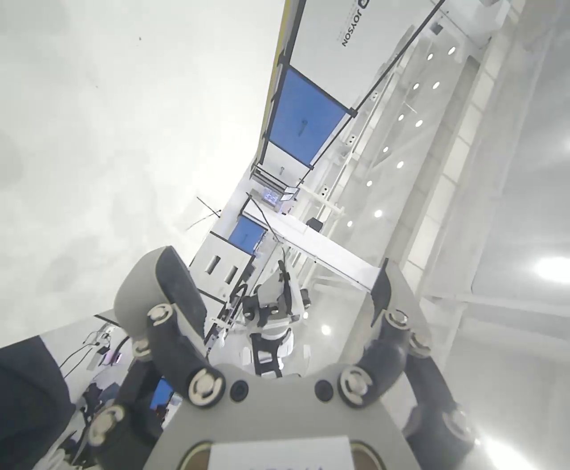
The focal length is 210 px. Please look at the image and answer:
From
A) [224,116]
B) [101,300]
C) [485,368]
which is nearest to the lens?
[101,300]

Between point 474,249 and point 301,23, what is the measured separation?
5202 mm

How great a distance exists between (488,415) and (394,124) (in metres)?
7.62

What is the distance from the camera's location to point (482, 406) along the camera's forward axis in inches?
136.05

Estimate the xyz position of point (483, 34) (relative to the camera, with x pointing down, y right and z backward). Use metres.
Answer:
(-4.704, 4.404, -4.109)

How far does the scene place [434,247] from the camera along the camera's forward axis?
494.9cm

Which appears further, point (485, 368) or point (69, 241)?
point (485, 368)

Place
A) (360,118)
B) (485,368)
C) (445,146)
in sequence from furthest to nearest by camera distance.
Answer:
(360,118)
(445,146)
(485,368)

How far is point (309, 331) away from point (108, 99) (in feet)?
19.23

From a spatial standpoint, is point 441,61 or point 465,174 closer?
point 465,174

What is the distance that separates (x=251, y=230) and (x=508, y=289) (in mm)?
5386

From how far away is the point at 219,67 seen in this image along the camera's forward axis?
26.2 cm

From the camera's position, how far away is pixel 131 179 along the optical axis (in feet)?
0.73

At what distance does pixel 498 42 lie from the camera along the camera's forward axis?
4247 mm

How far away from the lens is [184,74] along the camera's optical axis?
0.21 metres

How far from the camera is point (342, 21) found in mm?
1563

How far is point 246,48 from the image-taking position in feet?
0.97

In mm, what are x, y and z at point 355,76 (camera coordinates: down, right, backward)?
(-1625, 689, -1877)

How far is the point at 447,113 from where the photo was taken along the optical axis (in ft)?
16.79

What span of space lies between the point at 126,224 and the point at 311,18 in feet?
7.78

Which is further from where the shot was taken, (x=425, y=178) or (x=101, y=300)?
(x=425, y=178)

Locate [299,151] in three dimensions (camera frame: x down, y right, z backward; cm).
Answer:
(-153.7, 27.7, -314.2)

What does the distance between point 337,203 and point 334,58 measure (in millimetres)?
5196
